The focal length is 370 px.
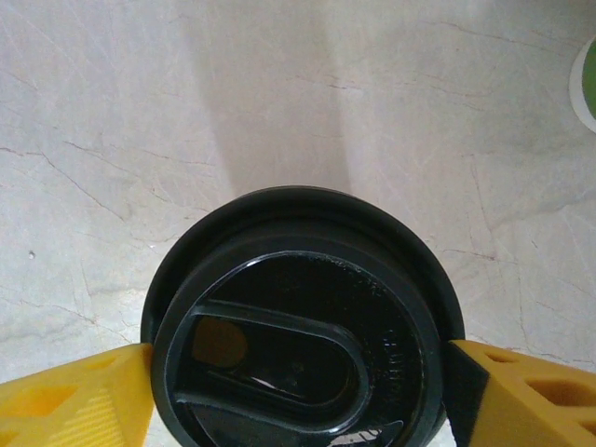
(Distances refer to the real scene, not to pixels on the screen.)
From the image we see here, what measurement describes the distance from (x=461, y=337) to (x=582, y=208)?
0.151 m

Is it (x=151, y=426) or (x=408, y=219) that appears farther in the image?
(x=151, y=426)

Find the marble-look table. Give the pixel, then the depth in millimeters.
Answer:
(280,93), 197 millimeters

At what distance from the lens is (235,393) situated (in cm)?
8.8

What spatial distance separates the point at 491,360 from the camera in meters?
0.076

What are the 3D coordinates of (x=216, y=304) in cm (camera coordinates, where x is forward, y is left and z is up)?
(8.1, 1.7, -1.8)

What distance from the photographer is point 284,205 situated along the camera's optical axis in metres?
0.091

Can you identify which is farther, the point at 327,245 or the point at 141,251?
the point at 141,251

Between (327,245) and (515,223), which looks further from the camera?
(515,223)

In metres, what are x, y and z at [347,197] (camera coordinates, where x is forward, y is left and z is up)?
(0.092, -0.014, 0.007)

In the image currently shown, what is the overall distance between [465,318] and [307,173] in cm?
12.1

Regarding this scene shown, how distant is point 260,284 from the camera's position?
0.083 metres

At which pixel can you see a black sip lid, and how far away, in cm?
(298, 318), 8.3 cm

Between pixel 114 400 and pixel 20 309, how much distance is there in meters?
0.202

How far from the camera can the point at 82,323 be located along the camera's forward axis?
0.223 metres

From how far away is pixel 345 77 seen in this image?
0.637ft

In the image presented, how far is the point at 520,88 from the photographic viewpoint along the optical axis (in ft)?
0.619

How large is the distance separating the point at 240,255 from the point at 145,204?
0.498 ft

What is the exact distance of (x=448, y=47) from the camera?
0.189m
